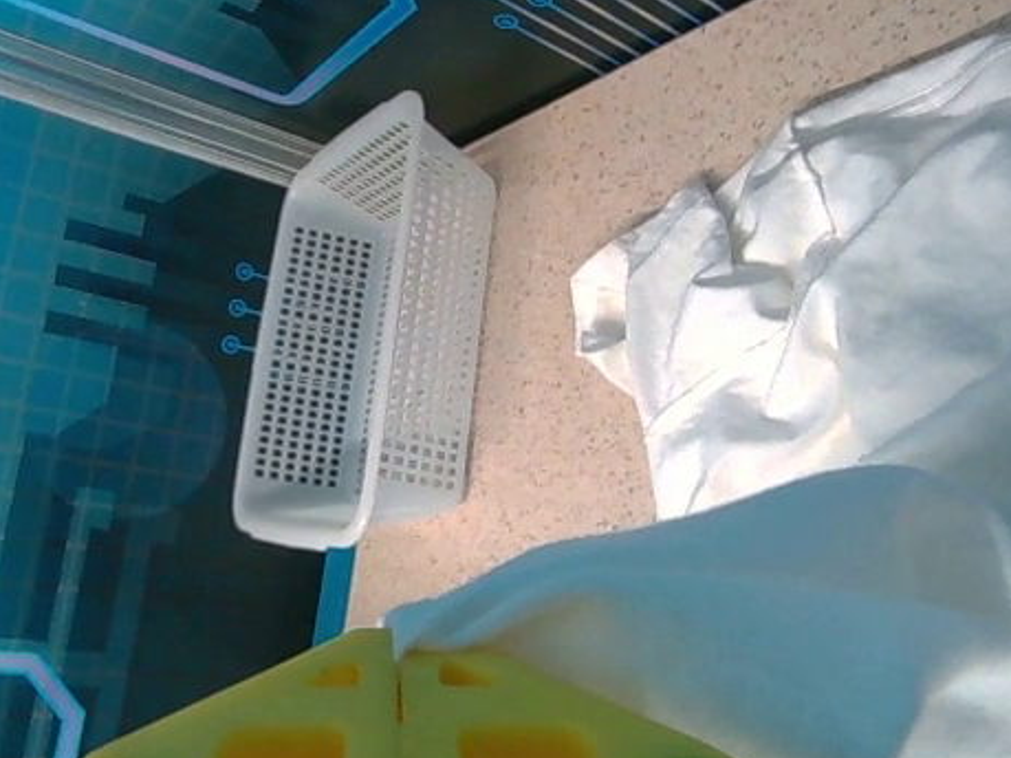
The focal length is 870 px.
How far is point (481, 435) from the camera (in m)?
0.660
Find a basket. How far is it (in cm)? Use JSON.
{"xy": [357, 318], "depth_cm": 85.8}
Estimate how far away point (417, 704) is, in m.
0.073
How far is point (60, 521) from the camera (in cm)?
75.0
